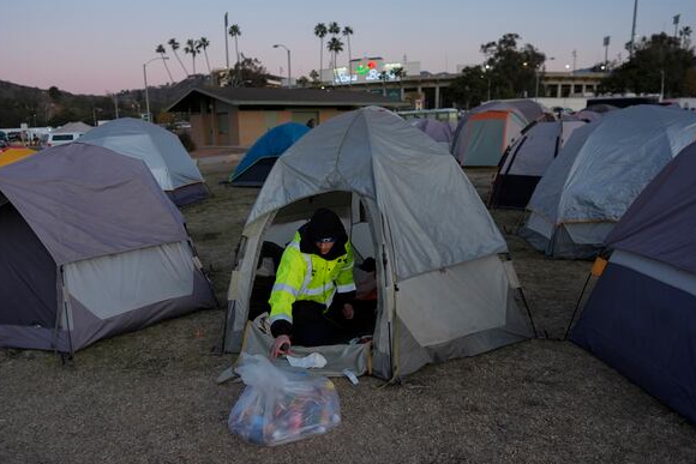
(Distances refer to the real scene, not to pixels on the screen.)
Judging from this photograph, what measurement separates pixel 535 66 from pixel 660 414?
7644cm

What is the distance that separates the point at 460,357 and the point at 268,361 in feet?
5.67

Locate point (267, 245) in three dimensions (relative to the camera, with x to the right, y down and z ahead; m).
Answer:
(-0.91, 0.15, 5.98)

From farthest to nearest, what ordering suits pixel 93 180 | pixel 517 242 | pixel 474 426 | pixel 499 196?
pixel 499 196 → pixel 517 242 → pixel 93 180 → pixel 474 426

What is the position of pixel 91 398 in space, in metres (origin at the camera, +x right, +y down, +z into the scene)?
(-1.94, 1.26, 4.05)

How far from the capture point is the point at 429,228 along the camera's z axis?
446cm

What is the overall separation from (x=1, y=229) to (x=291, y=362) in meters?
3.09

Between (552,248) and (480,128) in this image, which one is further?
(480,128)

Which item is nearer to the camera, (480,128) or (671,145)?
(671,145)

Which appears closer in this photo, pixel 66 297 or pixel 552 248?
pixel 66 297

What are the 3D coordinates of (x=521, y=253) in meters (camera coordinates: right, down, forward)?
(2.54, 0.32, 7.82)

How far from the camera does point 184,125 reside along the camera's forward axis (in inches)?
2234

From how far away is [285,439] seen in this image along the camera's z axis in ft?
11.0

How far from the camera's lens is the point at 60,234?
474 centimetres

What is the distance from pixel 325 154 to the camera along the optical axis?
4.77m

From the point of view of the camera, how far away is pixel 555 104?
182 feet

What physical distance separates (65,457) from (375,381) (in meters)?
2.14

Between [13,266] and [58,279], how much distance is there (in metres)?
0.63

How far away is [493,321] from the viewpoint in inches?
186

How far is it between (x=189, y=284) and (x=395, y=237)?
8.36ft

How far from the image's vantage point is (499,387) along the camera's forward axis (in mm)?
4042

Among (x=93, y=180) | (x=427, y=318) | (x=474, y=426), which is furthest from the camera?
(x=93, y=180)

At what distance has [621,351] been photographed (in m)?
4.14
